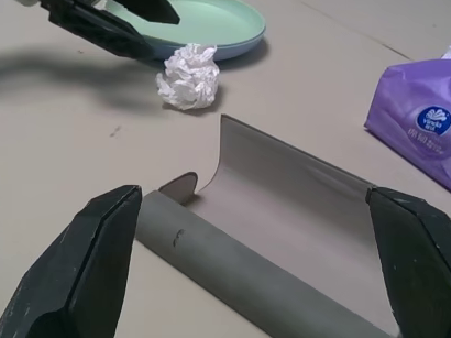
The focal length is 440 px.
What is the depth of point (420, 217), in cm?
9.8
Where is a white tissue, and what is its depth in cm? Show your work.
Pixel: (188, 86)
Edges: (156, 77), (217, 77)
Span in the image = 217 − 156 = 61 px
Physical span ≈ 5.6 cm
Distance from the camera = focal length × physical span / span in the image = 440 × 5.6 / 61 = 40.4 cm
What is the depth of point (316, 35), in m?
0.589
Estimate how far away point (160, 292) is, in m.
0.229
